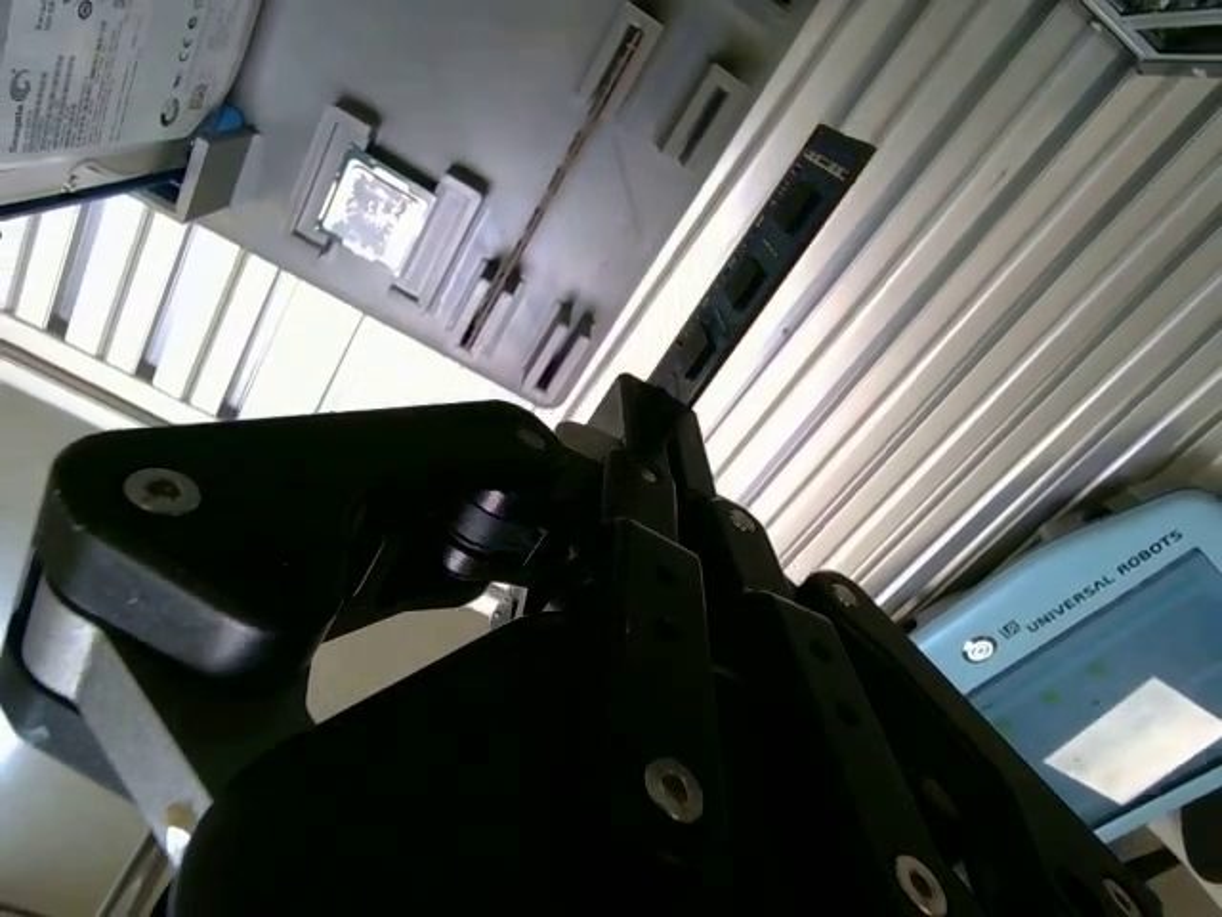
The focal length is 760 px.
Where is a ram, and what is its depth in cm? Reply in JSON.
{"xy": [764, 251], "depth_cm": 14.3}
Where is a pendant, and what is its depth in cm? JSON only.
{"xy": [1108, 669], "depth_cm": 38.6}
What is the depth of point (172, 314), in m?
0.334
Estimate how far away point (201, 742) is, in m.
0.064
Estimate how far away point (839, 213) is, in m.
0.311
